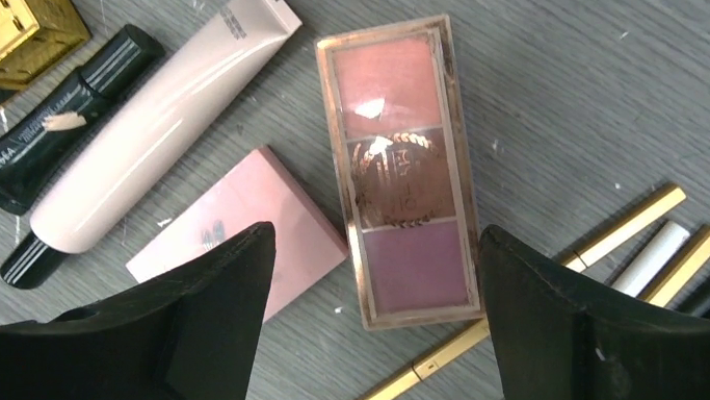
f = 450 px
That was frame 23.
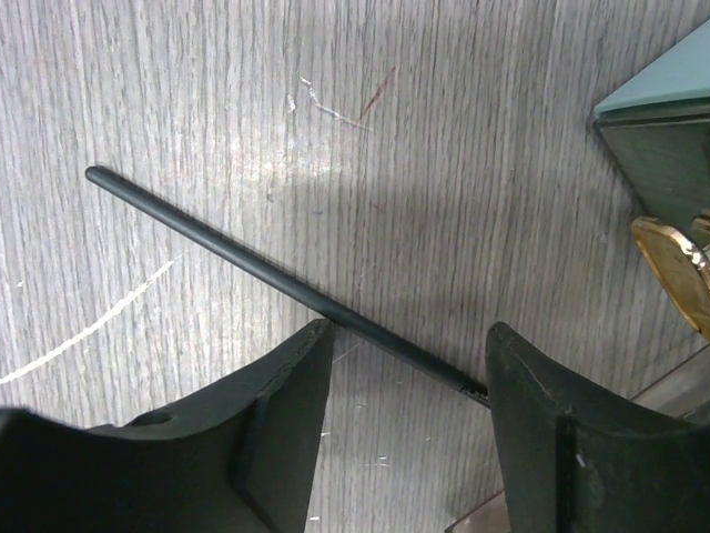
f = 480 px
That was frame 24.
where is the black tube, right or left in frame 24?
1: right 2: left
2
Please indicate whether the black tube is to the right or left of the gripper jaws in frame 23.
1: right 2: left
2
